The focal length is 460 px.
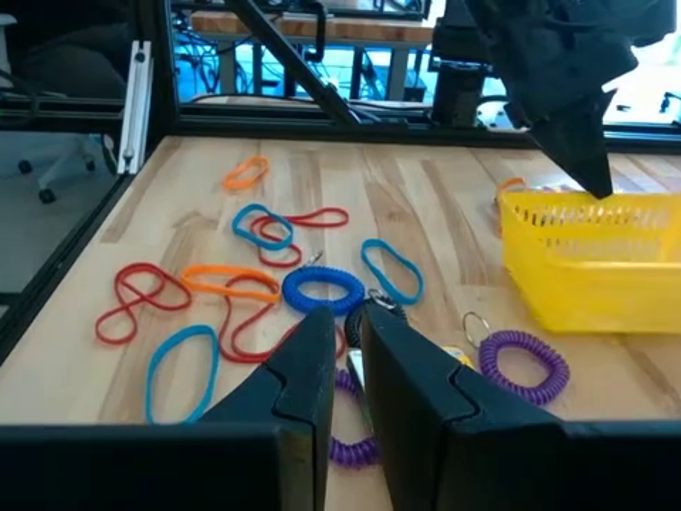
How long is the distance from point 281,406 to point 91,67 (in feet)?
6.698

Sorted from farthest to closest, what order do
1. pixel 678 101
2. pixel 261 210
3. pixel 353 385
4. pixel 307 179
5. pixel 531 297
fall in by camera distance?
pixel 678 101, pixel 307 179, pixel 261 210, pixel 531 297, pixel 353 385

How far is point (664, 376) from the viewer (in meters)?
0.284

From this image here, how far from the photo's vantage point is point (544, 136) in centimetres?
33.5

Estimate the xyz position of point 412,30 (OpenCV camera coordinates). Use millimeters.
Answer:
(223, -707, 1457)

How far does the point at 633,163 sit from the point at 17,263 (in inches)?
73.60

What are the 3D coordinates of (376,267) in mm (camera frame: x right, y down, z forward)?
(26, 9, 352)

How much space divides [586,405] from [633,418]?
2.3cm

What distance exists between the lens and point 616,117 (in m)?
0.686

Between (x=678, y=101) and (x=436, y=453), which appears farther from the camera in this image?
(x=678, y=101)

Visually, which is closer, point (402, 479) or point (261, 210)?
point (402, 479)

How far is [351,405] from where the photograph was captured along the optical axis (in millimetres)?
245

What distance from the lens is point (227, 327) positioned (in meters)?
0.284

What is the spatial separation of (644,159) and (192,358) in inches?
23.38

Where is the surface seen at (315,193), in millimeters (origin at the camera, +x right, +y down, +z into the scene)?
(-25, -60, 445)

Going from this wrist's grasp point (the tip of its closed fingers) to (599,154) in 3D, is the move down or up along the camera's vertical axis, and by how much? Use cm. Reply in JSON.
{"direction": "up", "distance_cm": 9.0}

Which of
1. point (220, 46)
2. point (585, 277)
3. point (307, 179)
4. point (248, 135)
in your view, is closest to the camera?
point (585, 277)

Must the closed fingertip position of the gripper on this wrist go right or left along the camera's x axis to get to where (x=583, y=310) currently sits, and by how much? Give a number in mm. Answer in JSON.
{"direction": "right", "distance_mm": 144}

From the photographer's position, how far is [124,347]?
0.863 feet

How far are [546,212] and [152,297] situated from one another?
11.76 inches

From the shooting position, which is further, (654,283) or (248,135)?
(248,135)

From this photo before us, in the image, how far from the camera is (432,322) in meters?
0.306

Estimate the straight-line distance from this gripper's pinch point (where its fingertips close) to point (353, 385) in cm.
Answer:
15.0

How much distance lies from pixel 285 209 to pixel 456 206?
0.532ft

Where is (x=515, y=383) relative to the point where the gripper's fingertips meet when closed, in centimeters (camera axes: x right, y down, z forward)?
(9.4, 5.4, 15.5)

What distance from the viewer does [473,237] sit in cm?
40.1

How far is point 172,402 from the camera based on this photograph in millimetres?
236
